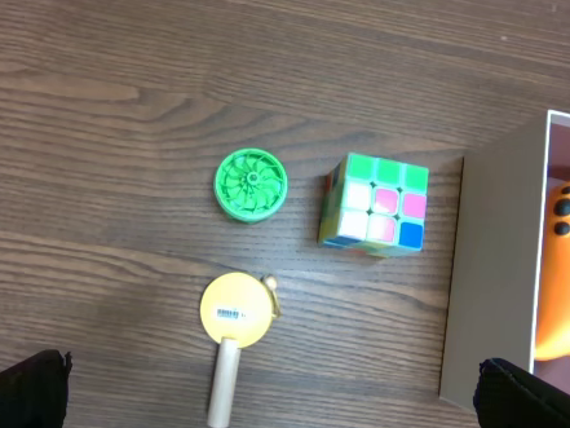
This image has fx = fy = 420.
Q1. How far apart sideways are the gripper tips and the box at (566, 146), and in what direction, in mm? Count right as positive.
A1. +202

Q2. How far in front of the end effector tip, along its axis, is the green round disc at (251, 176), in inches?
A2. 8.2

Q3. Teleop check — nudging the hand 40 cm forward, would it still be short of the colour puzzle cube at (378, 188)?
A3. no

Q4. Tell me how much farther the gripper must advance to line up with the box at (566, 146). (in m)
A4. 0.211

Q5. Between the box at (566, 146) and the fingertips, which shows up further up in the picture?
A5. the box at (566, 146)

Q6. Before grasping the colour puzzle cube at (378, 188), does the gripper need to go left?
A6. no

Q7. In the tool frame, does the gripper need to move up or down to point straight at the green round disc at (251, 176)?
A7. down

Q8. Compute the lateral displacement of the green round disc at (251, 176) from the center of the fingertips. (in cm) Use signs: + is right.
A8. -1.6

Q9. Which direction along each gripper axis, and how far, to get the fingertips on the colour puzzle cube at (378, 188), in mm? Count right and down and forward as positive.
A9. [+67, +26, +182]

